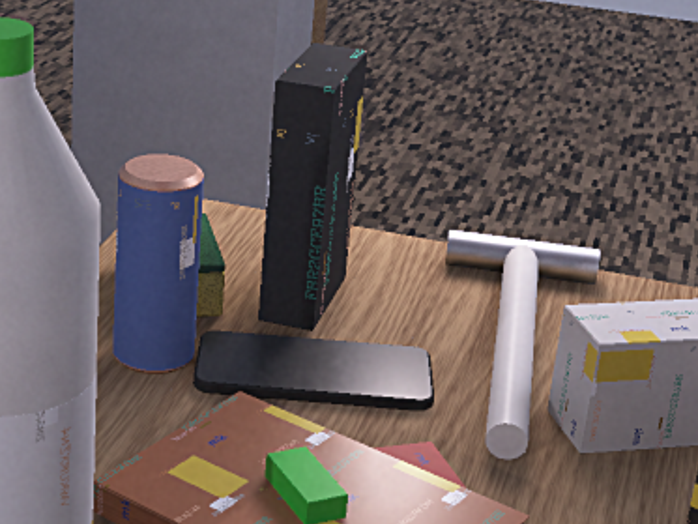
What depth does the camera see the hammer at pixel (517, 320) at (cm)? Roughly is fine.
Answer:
From where the picture was taken, the hammer at pixel (517, 320) is about 108 cm away.
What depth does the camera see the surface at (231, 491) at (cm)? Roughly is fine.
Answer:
The surface at (231, 491) appears at a camera distance of 86 cm.
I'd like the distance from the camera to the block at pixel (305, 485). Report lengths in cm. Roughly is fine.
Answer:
Relative to the camera, the block at pixel (305, 485) sits at a depth of 84 cm.
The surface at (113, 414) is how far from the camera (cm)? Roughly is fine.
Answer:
Relative to the camera, the surface at (113, 414) sits at a depth of 97 cm.
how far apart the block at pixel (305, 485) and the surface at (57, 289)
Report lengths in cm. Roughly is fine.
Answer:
Measured in 3D, the distance from the block at pixel (305, 485) to the surface at (57, 289) is 24 cm.
